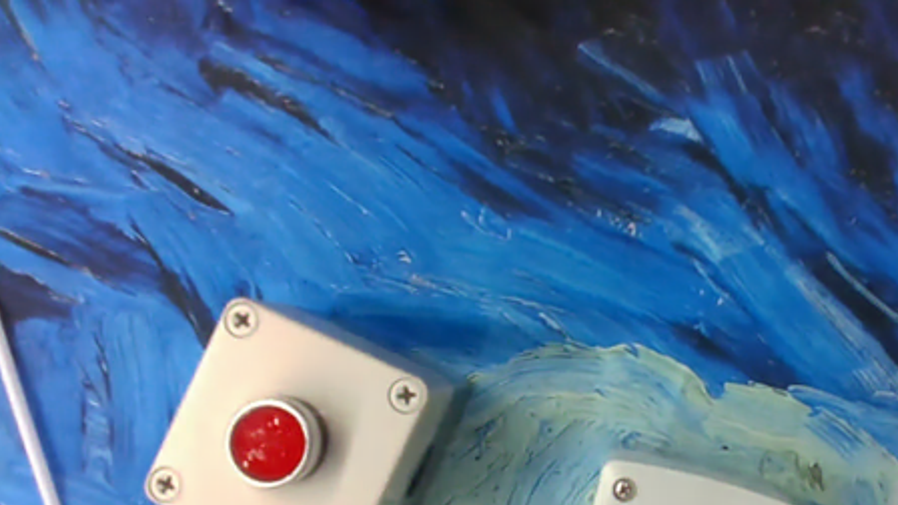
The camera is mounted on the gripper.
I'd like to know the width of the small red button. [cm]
2.5
